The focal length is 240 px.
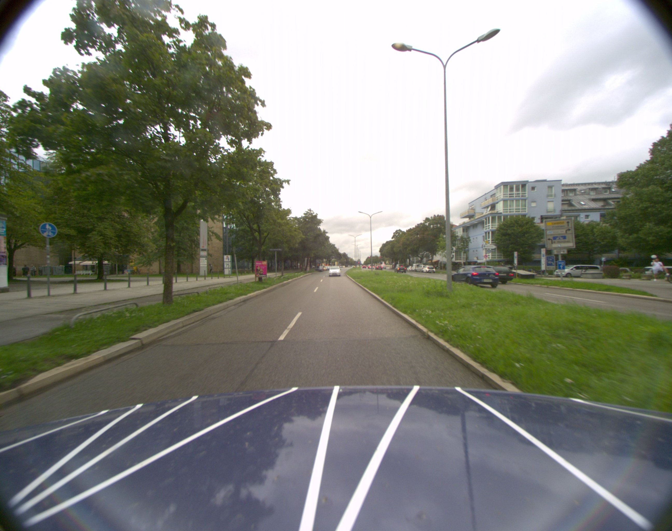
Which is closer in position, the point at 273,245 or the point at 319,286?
the point at 319,286

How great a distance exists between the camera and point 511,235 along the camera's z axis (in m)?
40.8

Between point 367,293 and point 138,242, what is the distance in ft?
75.1

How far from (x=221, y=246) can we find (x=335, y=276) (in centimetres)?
3172

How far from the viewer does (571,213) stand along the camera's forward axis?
4236 centimetres

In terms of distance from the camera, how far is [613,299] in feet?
37.1

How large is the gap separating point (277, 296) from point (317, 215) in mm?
37856

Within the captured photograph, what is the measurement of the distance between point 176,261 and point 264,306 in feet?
100

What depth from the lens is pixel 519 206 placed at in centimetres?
4258

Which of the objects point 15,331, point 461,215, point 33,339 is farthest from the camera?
point 461,215

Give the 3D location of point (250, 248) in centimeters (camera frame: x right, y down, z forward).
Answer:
(-1492, -332, 4053)

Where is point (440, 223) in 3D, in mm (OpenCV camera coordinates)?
(23381, -10178, 53527)

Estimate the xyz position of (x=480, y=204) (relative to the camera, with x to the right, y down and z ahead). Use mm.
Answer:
(32263, -14207, 53153)

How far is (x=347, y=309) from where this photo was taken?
9.06 m

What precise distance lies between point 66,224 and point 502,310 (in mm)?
30148

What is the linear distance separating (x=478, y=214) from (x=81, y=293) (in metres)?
60.4

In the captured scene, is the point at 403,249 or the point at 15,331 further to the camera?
the point at 403,249

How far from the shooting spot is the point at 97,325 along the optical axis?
5.94 meters

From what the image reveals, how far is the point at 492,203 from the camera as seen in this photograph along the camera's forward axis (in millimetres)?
45373

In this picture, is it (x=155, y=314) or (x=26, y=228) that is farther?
(x=26, y=228)

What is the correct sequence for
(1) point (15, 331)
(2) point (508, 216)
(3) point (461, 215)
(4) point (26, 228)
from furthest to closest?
1. (3) point (461, 215)
2. (2) point (508, 216)
3. (4) point (26, 228)
4. (1) point (15, 331)

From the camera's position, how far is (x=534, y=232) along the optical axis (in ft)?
125

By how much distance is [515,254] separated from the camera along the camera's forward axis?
36296 mm
